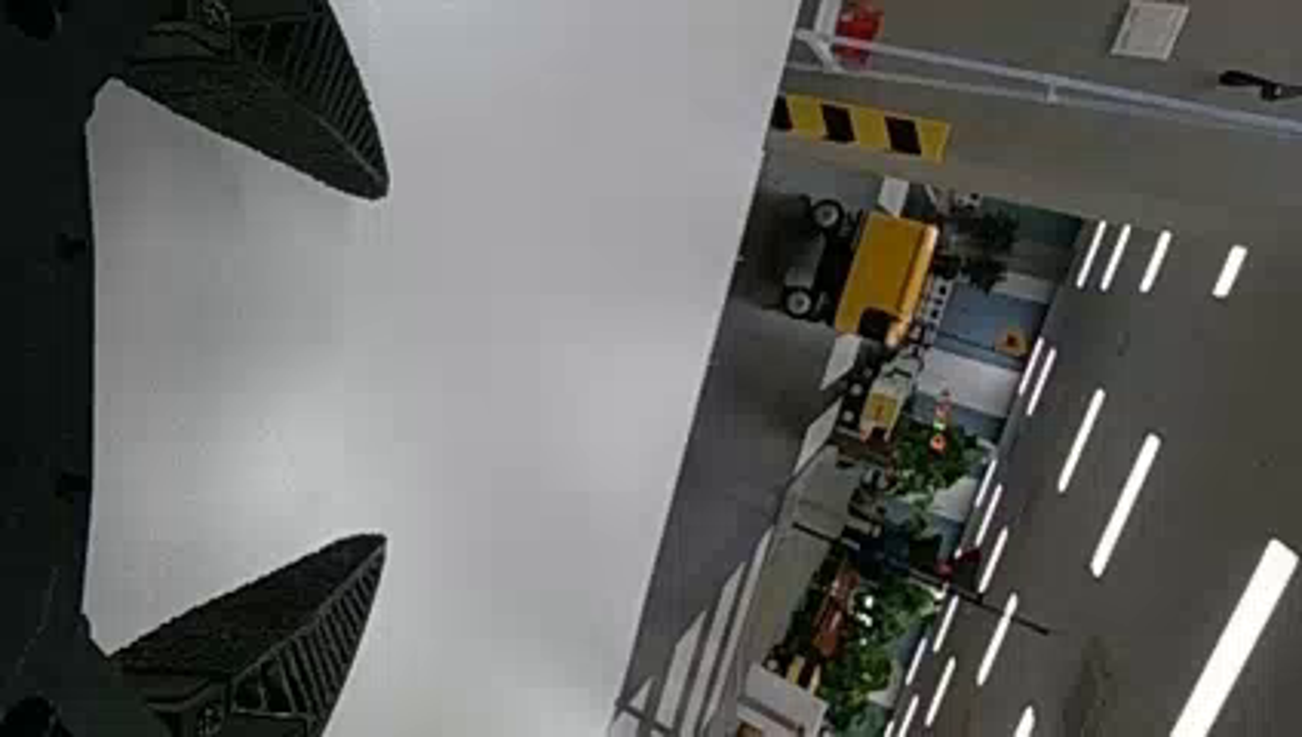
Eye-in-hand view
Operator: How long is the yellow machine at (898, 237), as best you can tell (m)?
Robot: Approximately 0.69 m.
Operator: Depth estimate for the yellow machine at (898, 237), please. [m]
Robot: 3.77 m or so.
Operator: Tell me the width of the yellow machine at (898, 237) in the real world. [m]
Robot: It's about 0.44 m across.
